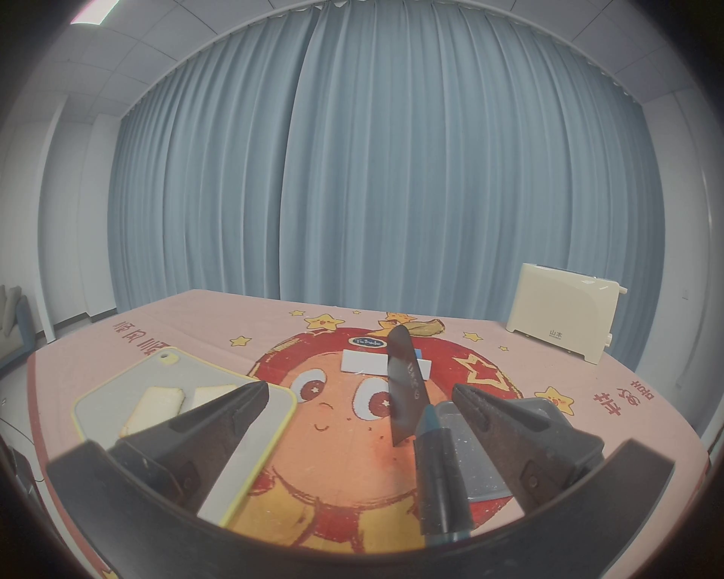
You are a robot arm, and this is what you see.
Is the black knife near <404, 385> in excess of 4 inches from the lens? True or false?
True
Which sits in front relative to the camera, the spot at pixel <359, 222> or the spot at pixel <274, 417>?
The spot at pixel <274, 417>
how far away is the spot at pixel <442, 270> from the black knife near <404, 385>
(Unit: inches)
32.6 inches
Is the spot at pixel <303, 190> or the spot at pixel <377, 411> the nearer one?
The spot at pixel <377, 411>
